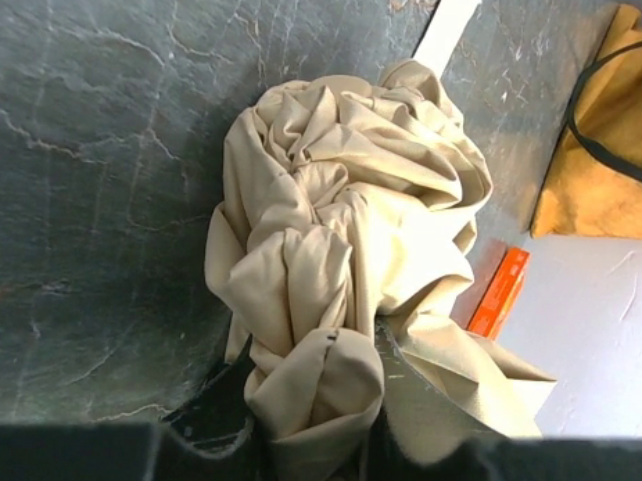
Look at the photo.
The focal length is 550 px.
What's the z-distance of the fabric @ (318, 399) from the camera? A rough figure will do. Reply in plain English.
Answer: The fabric @ (318, 399) sits 9 centimeters from the camera.
Say the depth of the spot at (336, 337). A rough figure will do. Reply in plain English.
Answer: The spot at (336, 337) is at a depth of 8 centimeters.
the depth at the spot at (402, 417)? A rough figure will do. Reply in plain English.
Answer: From where the picture was taken, the spot at (402, 417) is about 8 centimeters away.
Range to the spot at (53, 250)? A rough figure will do. Reply in plain English.
Answer: Measured from the camera, the spot at (53, 250) is 9 centimeters away.
Going by depth from the camera, is the spot at (154, 469) the nearer one relative to the spot at (93, 319)? Write 1 for yes and 0 for no.
Answer: 1
